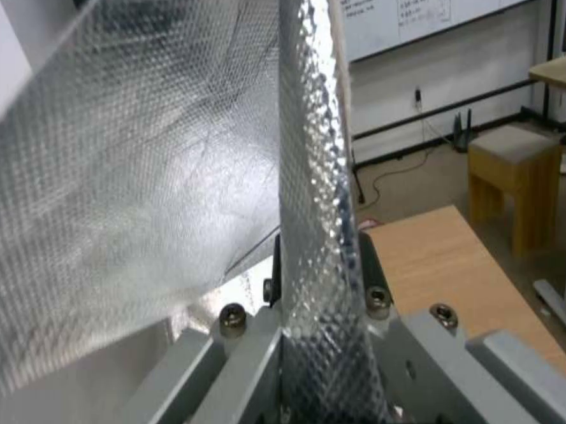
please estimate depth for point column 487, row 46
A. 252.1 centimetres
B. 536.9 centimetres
A.
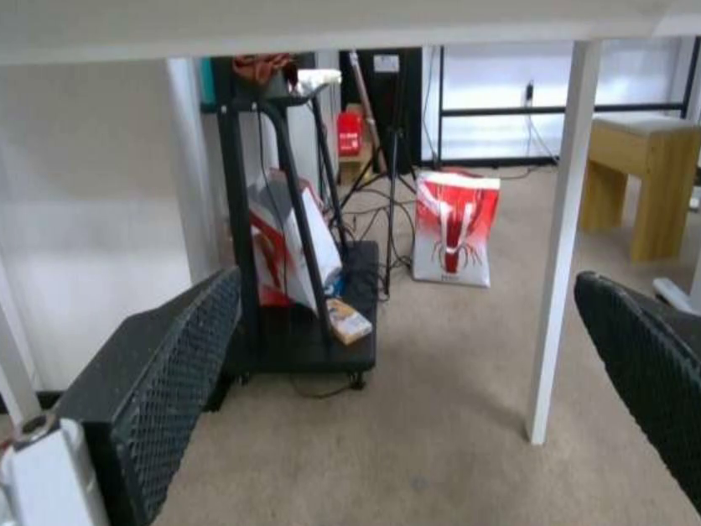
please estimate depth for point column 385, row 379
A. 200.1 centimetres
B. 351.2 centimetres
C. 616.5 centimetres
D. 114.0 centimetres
D.
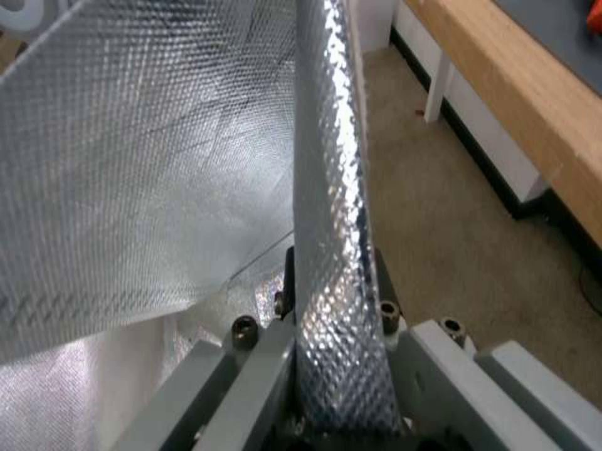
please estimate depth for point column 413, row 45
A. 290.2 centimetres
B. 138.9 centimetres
B.
